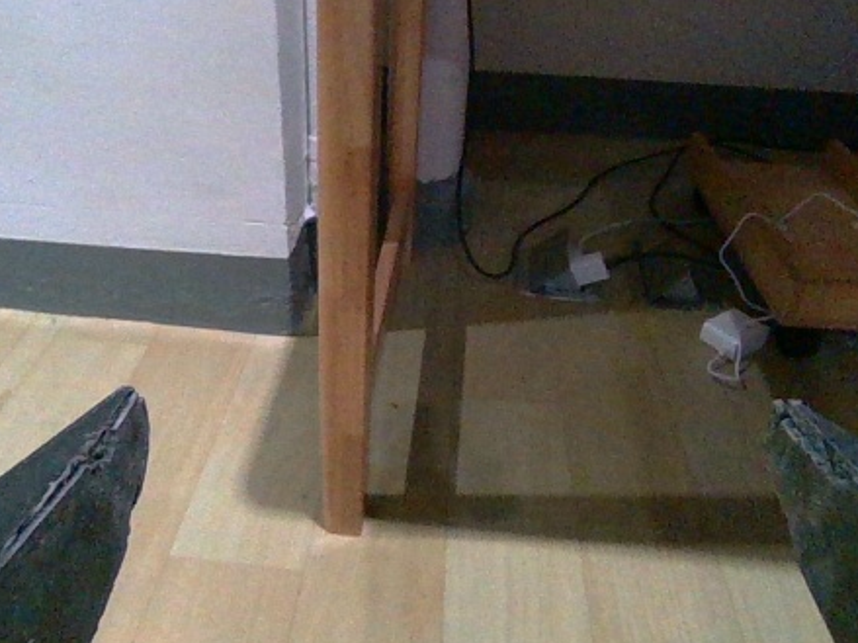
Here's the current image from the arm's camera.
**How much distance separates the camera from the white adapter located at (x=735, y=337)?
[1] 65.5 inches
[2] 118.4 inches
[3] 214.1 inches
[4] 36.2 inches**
[4] 36.2 inches

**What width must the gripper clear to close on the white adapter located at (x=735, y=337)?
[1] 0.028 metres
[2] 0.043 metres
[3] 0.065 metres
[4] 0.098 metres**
[3] 0.065 metres

